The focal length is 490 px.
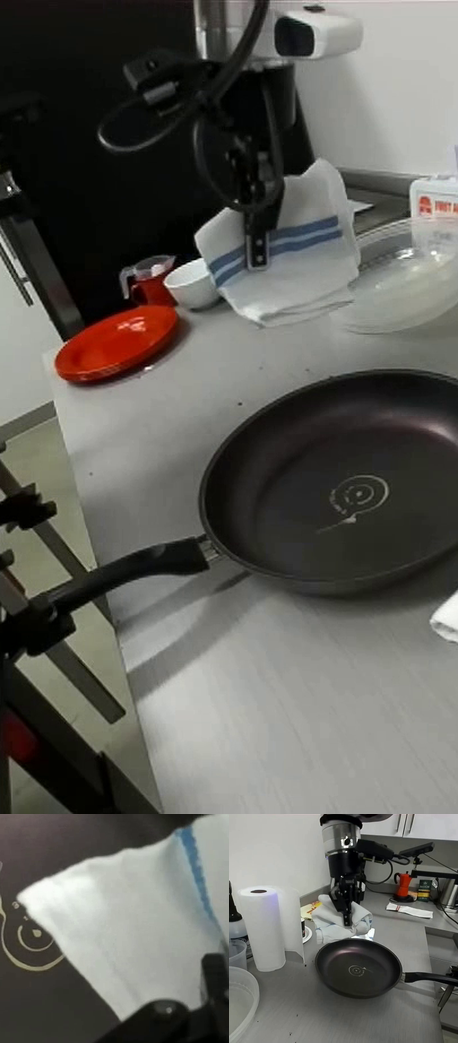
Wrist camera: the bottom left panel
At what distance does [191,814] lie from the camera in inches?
13.80

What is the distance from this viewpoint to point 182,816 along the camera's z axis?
0.360m

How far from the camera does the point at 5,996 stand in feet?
1.349

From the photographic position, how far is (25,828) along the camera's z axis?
1.305 ft

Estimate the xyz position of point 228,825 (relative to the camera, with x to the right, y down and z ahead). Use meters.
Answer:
(0.034, -0.030, 0.141)

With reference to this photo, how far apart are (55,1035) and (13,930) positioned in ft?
0.303

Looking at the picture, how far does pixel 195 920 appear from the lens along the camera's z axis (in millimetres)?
168

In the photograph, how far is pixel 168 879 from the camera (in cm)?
17.2

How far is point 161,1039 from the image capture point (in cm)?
10.8

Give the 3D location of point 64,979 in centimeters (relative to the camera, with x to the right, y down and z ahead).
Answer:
(-4.0, 4.2, 40.9)

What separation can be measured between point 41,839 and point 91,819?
0.043m

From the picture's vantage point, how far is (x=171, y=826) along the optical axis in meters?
0.372

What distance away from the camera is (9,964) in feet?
1.342

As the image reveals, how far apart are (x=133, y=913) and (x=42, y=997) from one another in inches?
9.57

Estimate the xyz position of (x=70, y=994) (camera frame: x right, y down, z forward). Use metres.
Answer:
(-0.035, 0.054, 0.410)
